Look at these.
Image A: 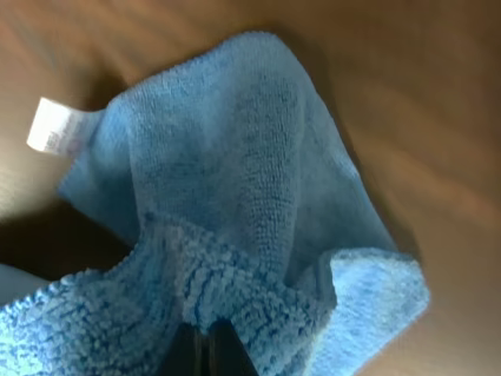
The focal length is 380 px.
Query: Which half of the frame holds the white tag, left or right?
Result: Left.
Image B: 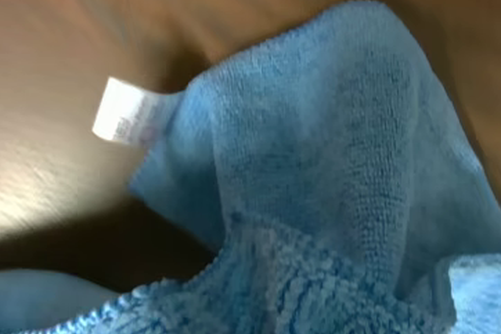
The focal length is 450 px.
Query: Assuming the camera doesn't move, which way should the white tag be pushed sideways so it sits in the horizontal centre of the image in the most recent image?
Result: Right.
